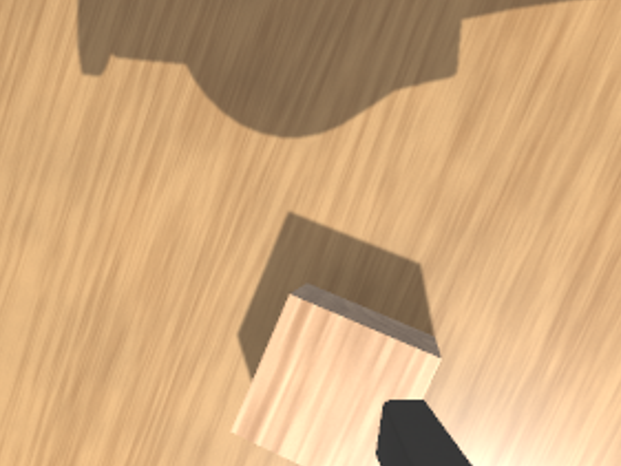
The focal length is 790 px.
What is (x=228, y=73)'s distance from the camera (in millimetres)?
327

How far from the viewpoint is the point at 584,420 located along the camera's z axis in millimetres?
314

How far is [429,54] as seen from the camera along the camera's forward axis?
0.319m

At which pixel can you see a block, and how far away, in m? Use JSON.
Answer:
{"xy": [334, 385], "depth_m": 0.269}

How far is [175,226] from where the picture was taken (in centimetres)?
33.0

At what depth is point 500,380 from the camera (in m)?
0.317

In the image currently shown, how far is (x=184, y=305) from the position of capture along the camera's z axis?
0.330m

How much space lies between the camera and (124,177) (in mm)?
332

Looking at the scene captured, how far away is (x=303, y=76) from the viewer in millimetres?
324
